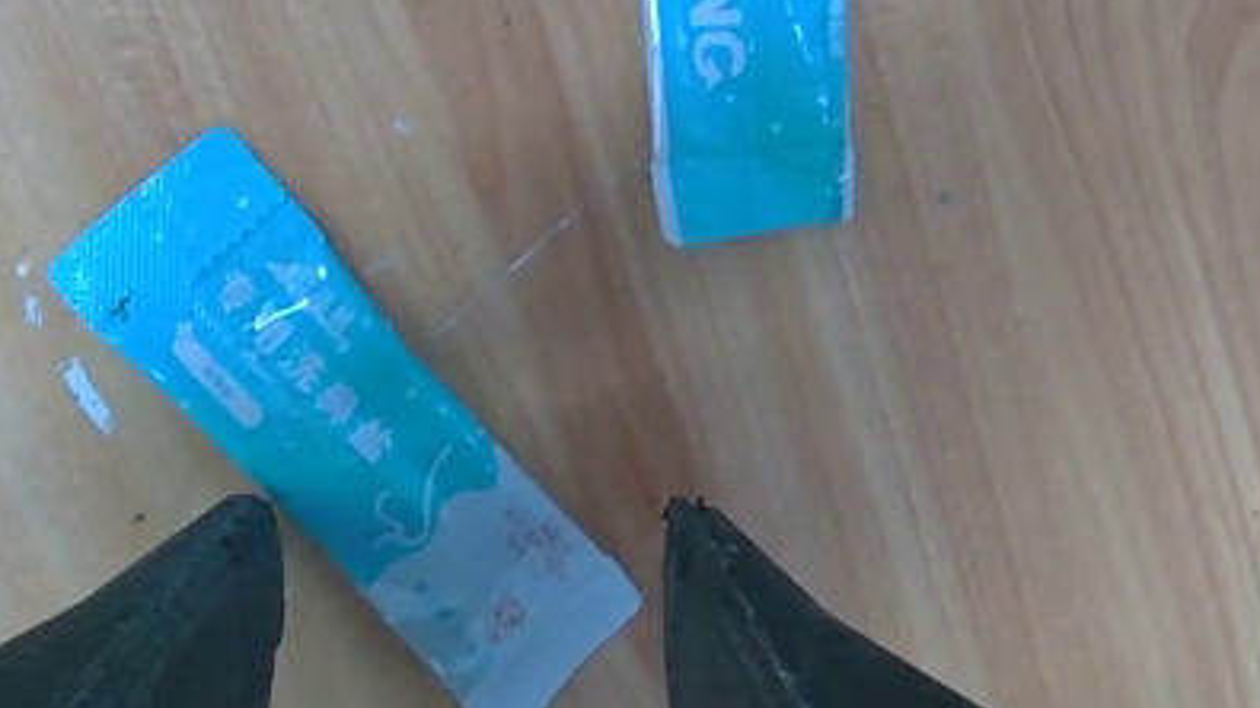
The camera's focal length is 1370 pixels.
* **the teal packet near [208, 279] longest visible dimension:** 7.5 cm
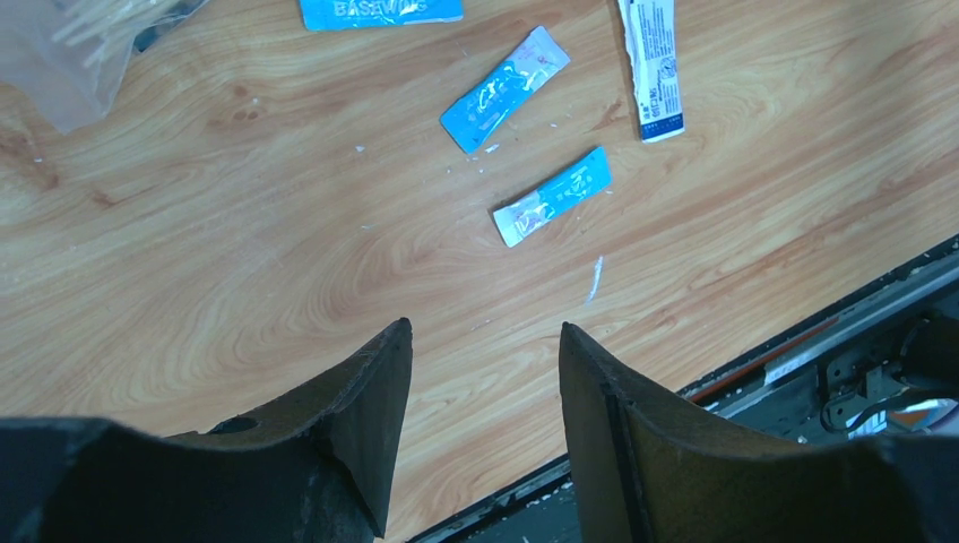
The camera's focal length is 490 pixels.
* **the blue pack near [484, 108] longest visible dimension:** 7.5 cm
